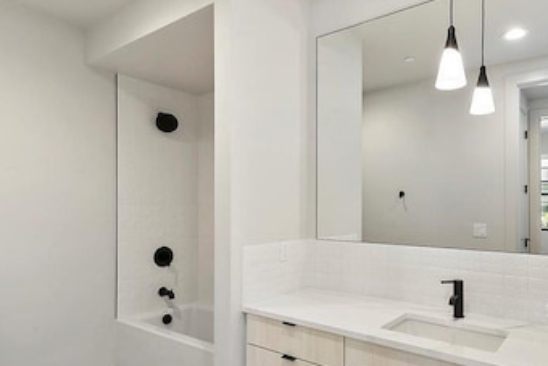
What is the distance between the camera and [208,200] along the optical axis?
3.79 metres

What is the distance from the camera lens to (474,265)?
72.5 inches

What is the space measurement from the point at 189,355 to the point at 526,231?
207 centimetres

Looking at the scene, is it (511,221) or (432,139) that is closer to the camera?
(511,221)

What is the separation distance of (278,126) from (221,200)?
1.76 feet

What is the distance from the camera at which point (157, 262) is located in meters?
3.47

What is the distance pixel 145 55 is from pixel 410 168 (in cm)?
195

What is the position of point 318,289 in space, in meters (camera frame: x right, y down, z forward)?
(0.28, 0.63, 2.39)

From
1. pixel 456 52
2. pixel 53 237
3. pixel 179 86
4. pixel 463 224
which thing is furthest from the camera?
pixel 179 86

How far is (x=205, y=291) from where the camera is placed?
3.74m

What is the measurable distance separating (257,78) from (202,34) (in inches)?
23.1

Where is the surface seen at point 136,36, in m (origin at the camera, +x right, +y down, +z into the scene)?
(-0.82, -0.90, 2.66)

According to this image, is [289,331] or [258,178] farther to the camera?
[258,178]

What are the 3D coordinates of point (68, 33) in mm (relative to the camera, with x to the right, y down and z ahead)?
(-1406, -1047, 3095)

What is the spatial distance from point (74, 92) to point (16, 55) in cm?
38

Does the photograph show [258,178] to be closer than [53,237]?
Yes

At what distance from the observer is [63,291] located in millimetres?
2999

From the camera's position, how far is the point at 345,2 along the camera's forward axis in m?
2.38

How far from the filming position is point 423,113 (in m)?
2.18

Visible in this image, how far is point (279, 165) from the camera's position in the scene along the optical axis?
2311mm

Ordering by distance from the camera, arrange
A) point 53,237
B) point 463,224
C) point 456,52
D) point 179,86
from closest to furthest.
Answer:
point 456,52, point 463,224, point 53,237, point 179,86

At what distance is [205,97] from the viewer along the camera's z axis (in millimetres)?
3835

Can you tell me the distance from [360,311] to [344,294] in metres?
0.38
